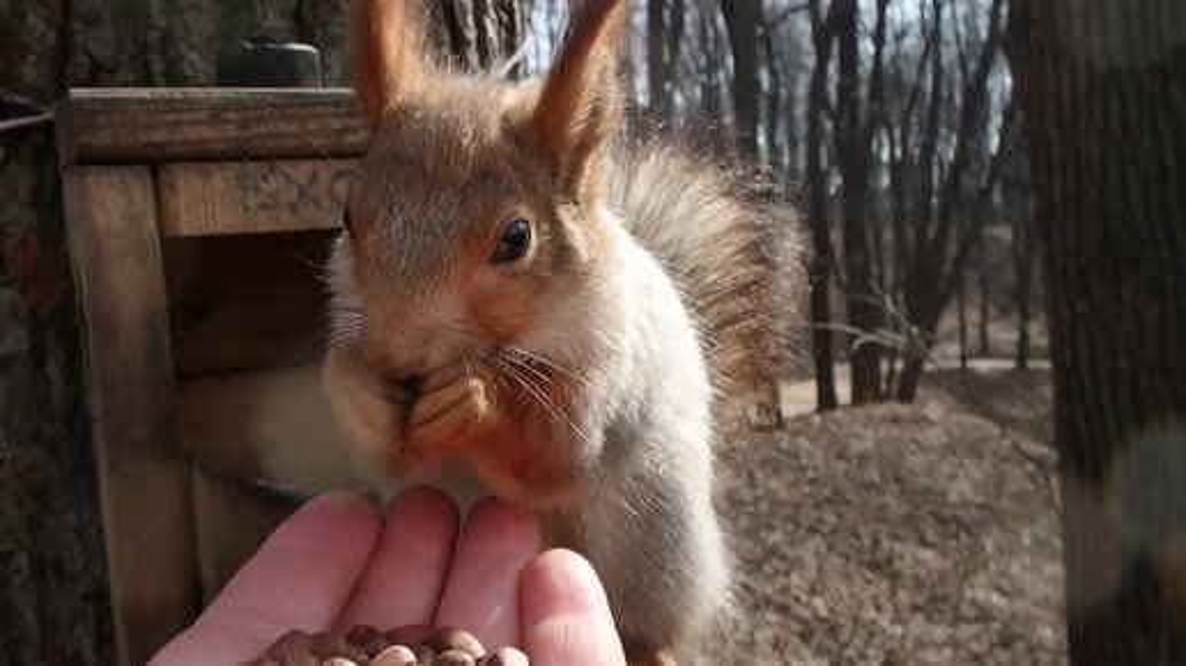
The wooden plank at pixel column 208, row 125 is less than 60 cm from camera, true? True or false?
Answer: False
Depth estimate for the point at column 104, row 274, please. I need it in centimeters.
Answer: 89.1 cm
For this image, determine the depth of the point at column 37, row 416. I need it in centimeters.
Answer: 97.7 cm
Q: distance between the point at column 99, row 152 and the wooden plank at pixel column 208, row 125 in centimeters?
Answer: 5.1 cm
